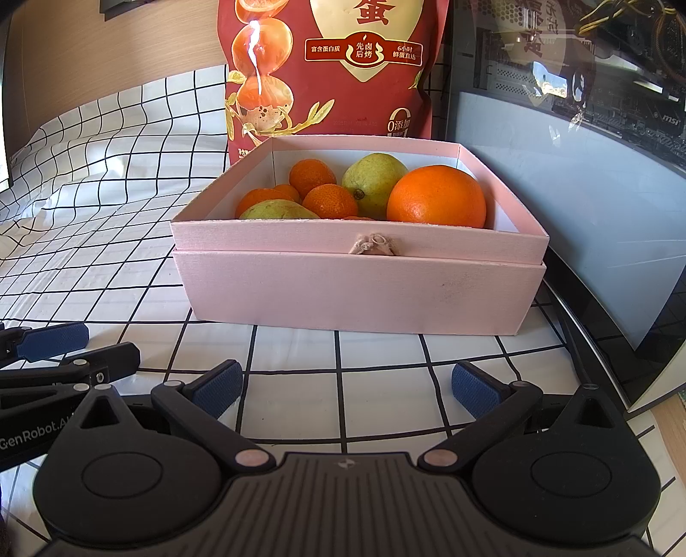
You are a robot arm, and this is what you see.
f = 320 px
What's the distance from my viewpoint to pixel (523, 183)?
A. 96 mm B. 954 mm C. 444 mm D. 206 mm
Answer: D
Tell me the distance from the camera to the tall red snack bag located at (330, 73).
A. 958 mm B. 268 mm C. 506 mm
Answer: B
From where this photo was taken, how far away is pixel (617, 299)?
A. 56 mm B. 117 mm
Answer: B
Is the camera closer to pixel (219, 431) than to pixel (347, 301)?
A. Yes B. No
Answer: A
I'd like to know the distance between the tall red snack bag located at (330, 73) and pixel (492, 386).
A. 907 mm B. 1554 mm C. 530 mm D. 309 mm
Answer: D
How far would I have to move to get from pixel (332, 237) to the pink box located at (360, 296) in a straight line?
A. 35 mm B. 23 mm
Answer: A
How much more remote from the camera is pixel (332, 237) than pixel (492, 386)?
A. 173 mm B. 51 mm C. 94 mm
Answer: B
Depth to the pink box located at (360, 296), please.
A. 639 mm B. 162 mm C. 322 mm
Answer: B
